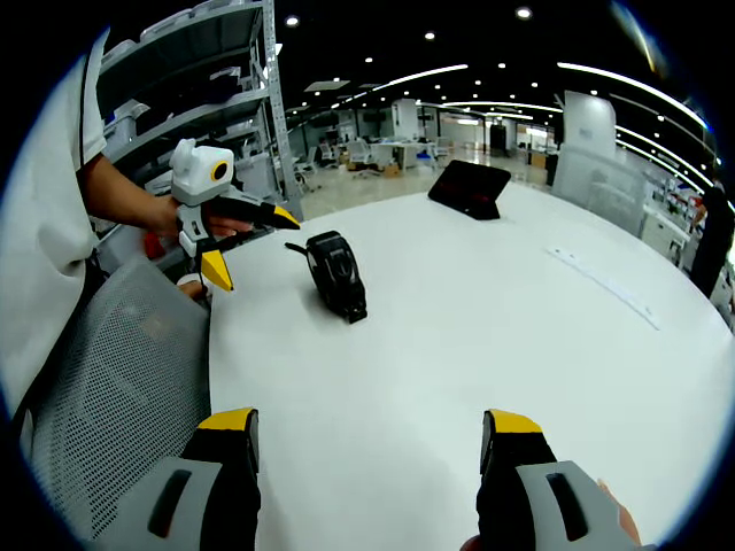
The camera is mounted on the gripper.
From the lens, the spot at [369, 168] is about 439 cm away.
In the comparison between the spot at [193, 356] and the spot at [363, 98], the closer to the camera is the spot at [193, 356].
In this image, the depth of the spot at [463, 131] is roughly 463 cm.
